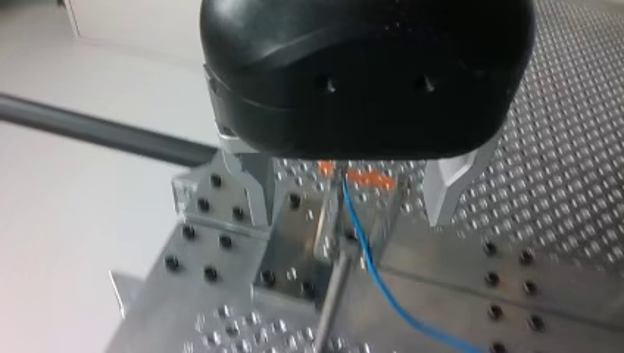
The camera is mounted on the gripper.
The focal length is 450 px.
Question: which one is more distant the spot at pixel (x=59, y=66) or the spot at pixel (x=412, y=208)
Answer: spot at pixel (x=59, y=66)

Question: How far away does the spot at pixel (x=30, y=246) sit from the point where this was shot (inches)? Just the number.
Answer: 46.2

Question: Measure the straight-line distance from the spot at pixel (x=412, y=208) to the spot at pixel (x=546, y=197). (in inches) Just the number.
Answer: 5.5

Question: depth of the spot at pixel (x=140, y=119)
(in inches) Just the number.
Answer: 59.9

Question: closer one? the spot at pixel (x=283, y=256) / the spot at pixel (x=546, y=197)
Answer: spot at pixel (x=283, y=256)

